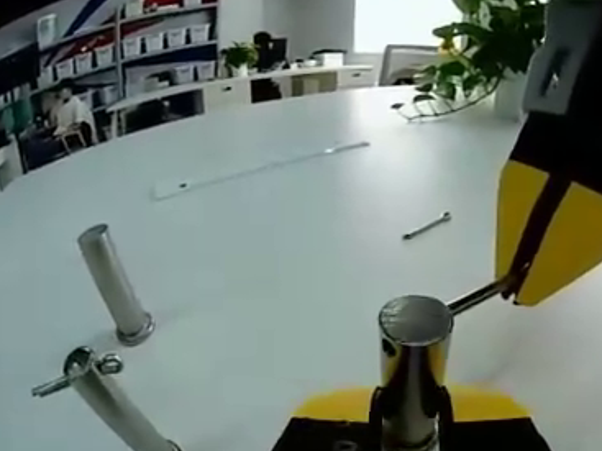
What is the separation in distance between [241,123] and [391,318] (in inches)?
26.85

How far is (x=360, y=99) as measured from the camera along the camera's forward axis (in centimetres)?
88.2

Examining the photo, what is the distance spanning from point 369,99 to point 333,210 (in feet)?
2.253

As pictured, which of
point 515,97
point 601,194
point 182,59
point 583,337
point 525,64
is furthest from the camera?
point 182,59

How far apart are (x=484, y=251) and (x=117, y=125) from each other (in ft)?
10.471

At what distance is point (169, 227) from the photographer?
0.303 meters

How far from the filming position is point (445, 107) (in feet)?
2.294

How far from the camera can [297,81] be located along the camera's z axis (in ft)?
11.840

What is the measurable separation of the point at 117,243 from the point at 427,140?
1.389 feet

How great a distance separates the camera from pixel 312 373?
0.489 ft

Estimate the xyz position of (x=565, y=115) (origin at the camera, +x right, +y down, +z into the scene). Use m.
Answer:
(0.089, -0.041, 0.091)

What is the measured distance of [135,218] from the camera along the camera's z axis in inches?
13.09

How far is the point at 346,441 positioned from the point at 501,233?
87 millimetres

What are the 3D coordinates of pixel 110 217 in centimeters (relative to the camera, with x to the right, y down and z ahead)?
(-21.6, -1.0, 34.7)

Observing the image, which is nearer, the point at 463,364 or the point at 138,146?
the point at 463,364

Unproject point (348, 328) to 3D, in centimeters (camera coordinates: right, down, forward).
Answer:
(2.3, 5.3, 17.1)

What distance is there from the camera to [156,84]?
4419mm

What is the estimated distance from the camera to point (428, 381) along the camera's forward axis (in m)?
0.085

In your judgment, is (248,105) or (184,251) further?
(248,105)

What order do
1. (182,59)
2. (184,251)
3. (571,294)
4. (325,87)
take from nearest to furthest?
(571,294) < (184,251) < (325,87) < (182,59)

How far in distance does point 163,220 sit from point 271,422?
0.240 m

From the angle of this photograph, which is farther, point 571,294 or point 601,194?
point 571,294

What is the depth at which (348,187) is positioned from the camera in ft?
1.103
